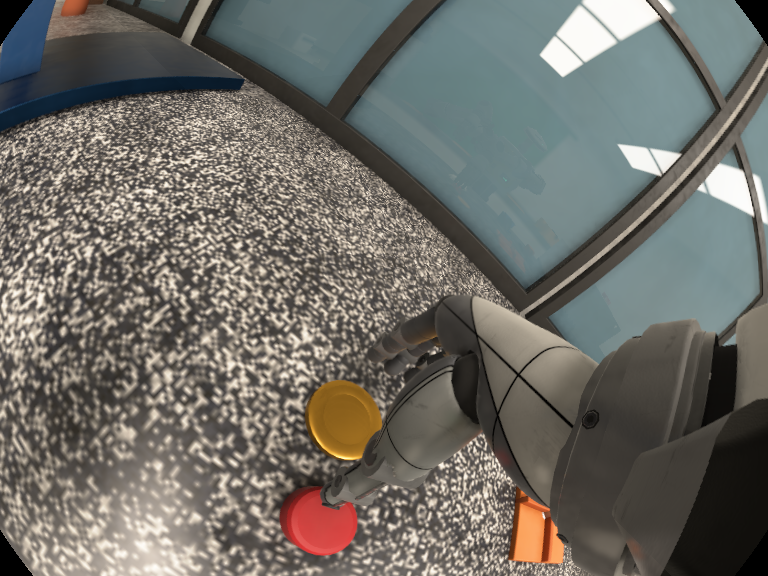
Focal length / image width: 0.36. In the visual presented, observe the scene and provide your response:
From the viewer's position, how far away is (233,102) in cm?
41.2

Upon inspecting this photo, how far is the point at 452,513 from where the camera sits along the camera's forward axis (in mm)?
201

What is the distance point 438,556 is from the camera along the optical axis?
160mm

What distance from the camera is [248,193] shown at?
11.64 inches

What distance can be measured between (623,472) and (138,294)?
0.261 meters

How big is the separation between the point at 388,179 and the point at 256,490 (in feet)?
1.999

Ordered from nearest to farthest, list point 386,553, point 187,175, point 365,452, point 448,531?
1. point 365,452
2. point 386,553
3. point 448,531
4. point 187,175

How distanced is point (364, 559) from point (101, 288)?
287 mm

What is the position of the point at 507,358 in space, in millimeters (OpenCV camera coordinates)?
(34, 19, 69)

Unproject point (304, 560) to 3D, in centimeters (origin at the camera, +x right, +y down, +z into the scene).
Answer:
(-5.4, 18.4, 11.3)

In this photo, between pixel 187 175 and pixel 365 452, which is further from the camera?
pixel 187 175

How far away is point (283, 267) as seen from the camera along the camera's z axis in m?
0.267

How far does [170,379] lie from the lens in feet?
0.457

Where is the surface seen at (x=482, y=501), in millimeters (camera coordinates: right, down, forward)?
(111, 241, 229)

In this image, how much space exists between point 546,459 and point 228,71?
763 millimetres

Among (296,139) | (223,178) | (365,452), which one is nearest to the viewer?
(365,452)

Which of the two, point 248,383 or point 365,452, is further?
point 248,383

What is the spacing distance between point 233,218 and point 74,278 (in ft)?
0.586

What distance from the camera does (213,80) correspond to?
0.367m

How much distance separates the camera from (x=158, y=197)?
204 millimetres

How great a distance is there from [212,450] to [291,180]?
1.176 feet

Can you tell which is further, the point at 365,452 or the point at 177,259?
the point at 177,259

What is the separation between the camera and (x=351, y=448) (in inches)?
7.39
